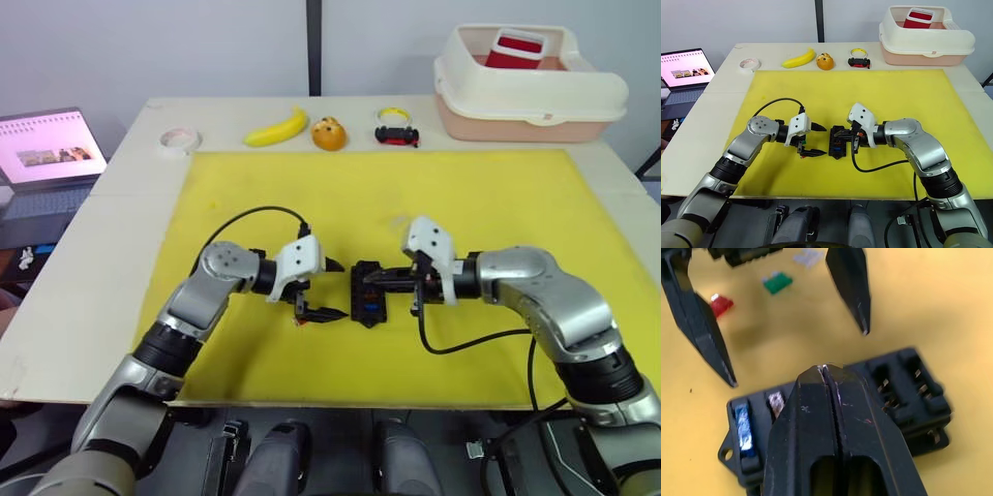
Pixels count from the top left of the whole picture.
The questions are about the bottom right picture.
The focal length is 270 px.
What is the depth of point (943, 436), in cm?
12.2
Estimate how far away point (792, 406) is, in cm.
7.0
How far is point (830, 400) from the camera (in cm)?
7.0
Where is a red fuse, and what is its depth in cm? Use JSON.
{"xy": [721, 305], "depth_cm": 18.0}
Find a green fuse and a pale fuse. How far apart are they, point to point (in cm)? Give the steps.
Green fuse: at (778, 283), depth ≈ 19.1 cm
Pale fuse: at (809, 256), depth ≈ 20.8 cm
Gap across the image ≈ 3.4 cm
Depth gap = 20.8 − 19.1 = 1.7 cm
Straight-line distance = √(gap across the image² + depth gap²) = √(3.4² + 1.7²) = 3.8 cm
